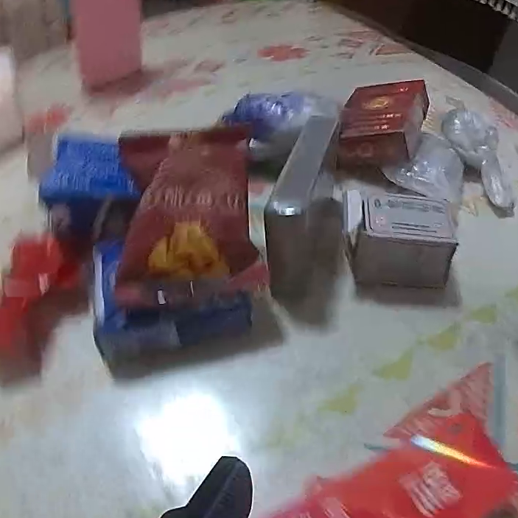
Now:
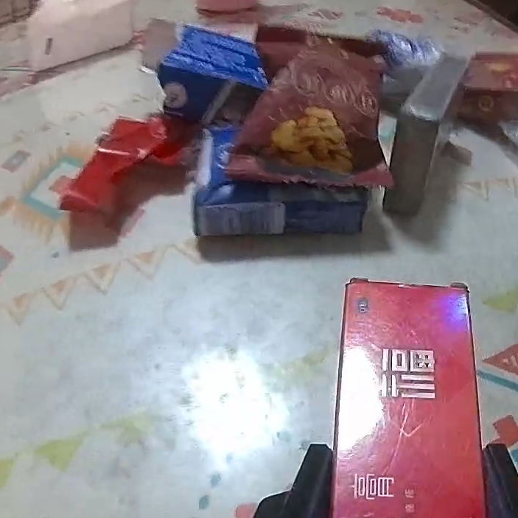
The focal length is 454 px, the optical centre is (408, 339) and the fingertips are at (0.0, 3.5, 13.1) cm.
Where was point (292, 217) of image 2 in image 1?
[184, 330]
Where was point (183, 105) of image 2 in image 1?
[69, 226]
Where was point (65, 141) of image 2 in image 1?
out of view
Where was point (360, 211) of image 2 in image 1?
[247, 309]
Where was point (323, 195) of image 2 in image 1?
[208, 305]
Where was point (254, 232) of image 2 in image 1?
[155, 350]
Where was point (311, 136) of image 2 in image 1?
[184, 253]
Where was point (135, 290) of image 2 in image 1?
[65, 424]
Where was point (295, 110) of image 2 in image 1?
[164, 229]
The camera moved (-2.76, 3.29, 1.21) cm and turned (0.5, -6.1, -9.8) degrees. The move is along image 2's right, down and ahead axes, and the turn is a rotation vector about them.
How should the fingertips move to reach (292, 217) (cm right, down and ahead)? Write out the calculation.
Match in image 1: (184, 330)
Lens distortion: significant, but it mostly cancels in the depth
Corrected for the turn = (184, 330) rotated by (-0.5, 6.1, 9.8) degrees = (245, 302)
Shift in y = 302 − 217 = 85 px
Pixels from centre = 302 − 339 = -37 px
Depth = (focal length × move down − pixels from centre × move ahead) / shift = (454 × 3.29 − (-37) × 1.21) / 85 = (1493.66 − (-44.77)) / 85 = 1538.43 / 85 = 18.1 cm
Right of the camera ≈ -4.9 cm
Down from the camera ≈ -5.1 cm
From the fingertips = (right, down, depth) − fingertips = (-4.9, -5.1, 18.1) − (0.0, 3.5, 13.1) = (-4.9, -8.6, 5.0) cm
Between the fingers? no
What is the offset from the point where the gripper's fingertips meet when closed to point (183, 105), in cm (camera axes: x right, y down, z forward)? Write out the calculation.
Match in image 1: (69, 226)
Lens distortion: too large to triangulate
Estimated depth ≈ 18.4 cm
Right of the camera ≈ -11.3 cm
Down from the camera ≈ -11.7 cm
From the fingertips = (right, down, depth) − fingertips = (-11.3, -11.7, 18.4) − (0.0, 3.5, 13.1) = (-11.3, -15.2, 5.3) cm
Between the fingers? no
